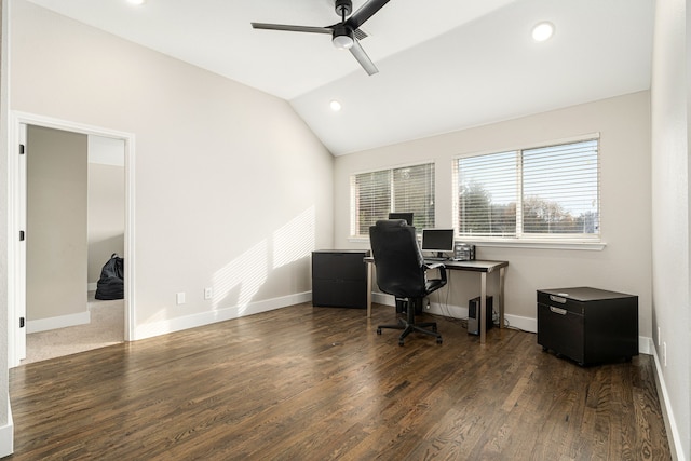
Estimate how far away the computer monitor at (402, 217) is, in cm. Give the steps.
Edges: (388, 216), (413, 219)
Real size ≈ 34.6 cm
Size in pixels = √((413 - 388)² + (219 - 216)²) = 25 px
Focal length ≈ 330 px
Depth = focal length · real size / size in pixels = 330 · 34.6 / 25 = 456.7 cm
